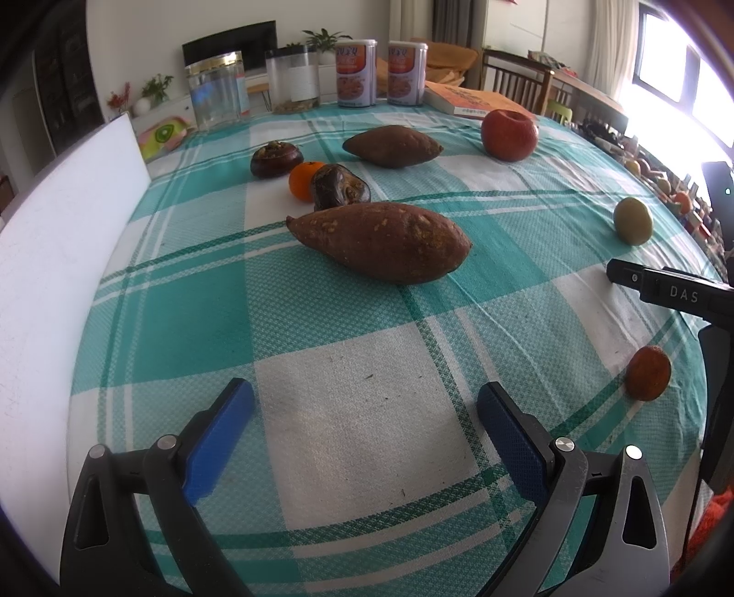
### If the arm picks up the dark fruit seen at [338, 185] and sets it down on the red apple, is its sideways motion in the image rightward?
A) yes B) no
A

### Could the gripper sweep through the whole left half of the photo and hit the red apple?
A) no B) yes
A

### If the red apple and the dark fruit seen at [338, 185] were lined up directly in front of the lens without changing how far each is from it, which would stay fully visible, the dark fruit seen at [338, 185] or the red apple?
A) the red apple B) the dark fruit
B

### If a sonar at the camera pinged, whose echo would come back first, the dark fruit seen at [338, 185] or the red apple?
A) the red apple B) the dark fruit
B

